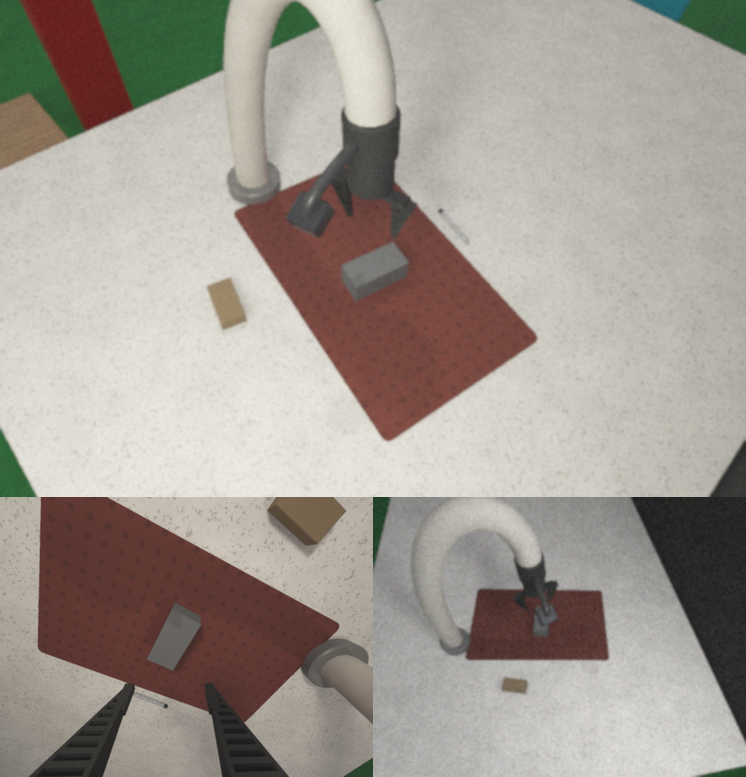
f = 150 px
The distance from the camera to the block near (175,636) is 8.5 inches.
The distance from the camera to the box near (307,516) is 6.6 inches.
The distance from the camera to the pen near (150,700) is 12.6 inches.
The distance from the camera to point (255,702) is 12.5 inches.
